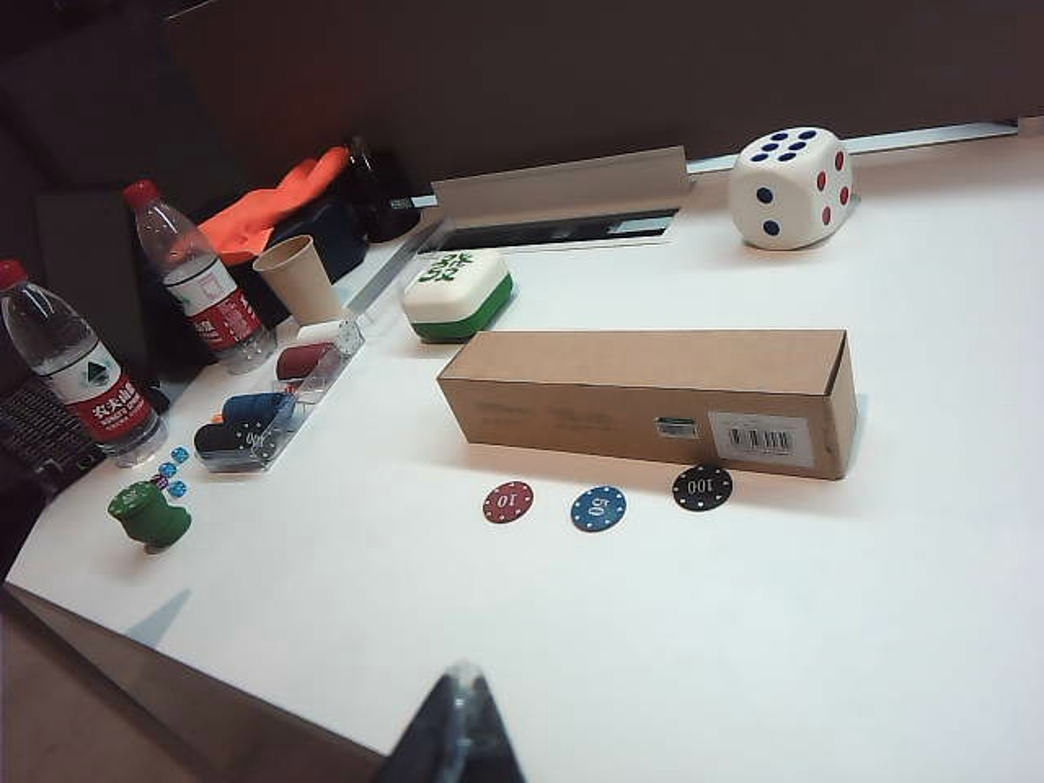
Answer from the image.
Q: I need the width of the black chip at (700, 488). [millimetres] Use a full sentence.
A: The real width of the black chip at (700, 488) is roughly 39 millimeters.
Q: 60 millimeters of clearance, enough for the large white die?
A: no
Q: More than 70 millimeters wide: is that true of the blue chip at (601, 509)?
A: no
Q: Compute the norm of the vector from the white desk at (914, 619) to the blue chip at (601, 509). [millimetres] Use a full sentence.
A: Between the white desk and the blue chip at (601, 509), the distance is 196 millimeters.
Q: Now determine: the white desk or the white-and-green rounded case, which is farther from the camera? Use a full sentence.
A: Of the white desk and the white-and-green rounded case, the more distant from the viewpoint is the white-and-green rounded case.
